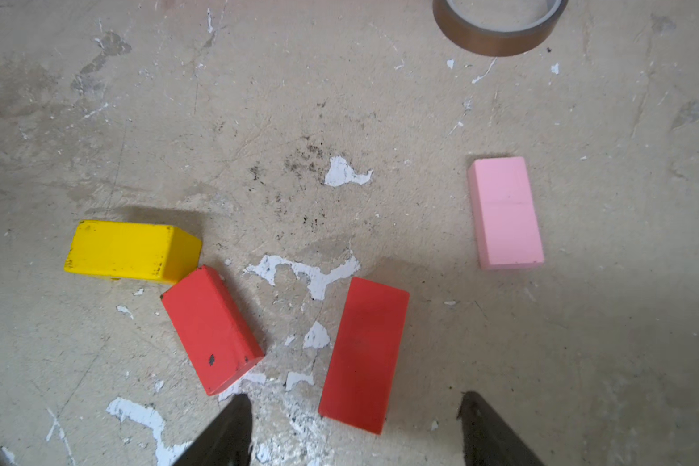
Question: Which is the closer of the tape roll and the pink block at pixel column 505, row 212 to the gripper's fingertips?
Answer: pink block

Question: Toward which side of the frame must the pink block at pixel column 505, row 212 be moved to get to the red block at pixel column 362, row 354? Say left or right.
Answer: left

Question: Relative to where the red block at pixel column 362, row 354 is in the frame, is the pink block at pixel column 505, row 212 up or down?
Answer: up

Question: Okay, so there's the tape roll. Is the red block at pixel column 362, row 354 closer to the camera than that, or farther?
Answer: closer

